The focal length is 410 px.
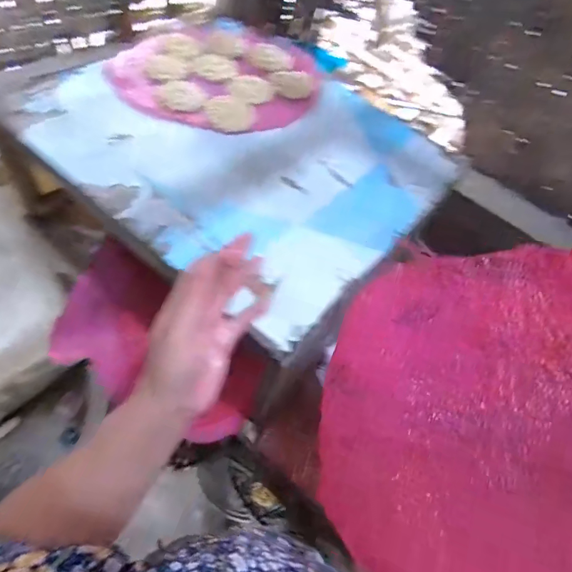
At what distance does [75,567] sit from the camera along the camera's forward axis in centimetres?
28.2

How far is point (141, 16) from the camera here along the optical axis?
934 millimetres

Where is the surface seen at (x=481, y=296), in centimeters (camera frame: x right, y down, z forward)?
(18.4, 1.0, 38.4)

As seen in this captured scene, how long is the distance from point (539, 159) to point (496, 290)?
0.67 metres

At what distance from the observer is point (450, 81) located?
906 mm

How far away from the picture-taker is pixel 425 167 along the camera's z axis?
66.6cm

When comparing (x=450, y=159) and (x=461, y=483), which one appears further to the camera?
(x=450, y=159)

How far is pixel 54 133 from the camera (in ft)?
1.79

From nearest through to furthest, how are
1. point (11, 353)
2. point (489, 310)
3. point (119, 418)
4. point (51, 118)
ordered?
point (119, 418), point (489, 310), point (51, 118), point (11, 353)

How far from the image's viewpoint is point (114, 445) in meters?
0.30

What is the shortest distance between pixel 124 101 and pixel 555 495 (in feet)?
2.30

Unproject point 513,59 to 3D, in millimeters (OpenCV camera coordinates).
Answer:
(437, -435, 782)

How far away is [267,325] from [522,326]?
0.31 metres

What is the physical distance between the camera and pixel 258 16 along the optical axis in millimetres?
1081

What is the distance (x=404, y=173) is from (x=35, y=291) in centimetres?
91.6

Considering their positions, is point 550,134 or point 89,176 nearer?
point 89,176

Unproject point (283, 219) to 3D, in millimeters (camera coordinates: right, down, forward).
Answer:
(-3, -94, 581)

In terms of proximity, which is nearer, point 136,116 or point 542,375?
point 542,375

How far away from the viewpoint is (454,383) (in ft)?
1.26

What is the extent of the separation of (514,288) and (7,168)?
0.81 meters

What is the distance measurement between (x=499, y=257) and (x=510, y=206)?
0.91 metres

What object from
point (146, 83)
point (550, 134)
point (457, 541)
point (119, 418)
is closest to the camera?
point (119, 418)

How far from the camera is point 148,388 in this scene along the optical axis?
0.28 m
